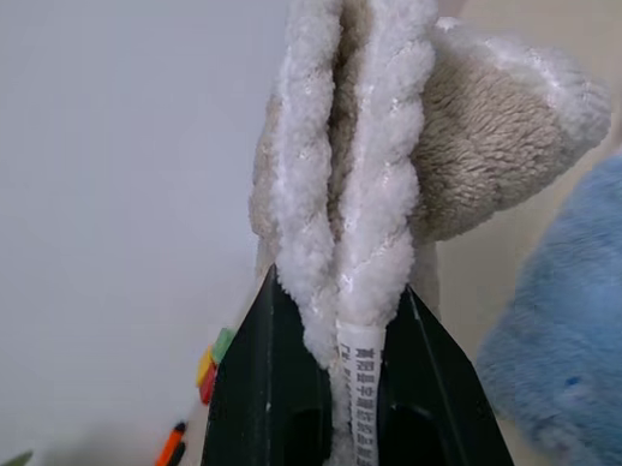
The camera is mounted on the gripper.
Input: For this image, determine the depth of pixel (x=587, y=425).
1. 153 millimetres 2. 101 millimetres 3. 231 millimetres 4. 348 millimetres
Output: 1
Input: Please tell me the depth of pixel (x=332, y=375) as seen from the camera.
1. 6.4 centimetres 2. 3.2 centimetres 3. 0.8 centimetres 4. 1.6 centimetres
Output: 1
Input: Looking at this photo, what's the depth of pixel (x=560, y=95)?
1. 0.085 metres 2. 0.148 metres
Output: 1
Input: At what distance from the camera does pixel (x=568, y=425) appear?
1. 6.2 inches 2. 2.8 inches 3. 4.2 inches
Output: 1
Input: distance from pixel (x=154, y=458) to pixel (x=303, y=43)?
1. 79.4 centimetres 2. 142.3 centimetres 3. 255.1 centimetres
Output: 1
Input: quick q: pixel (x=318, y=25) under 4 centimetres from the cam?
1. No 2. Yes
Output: 1
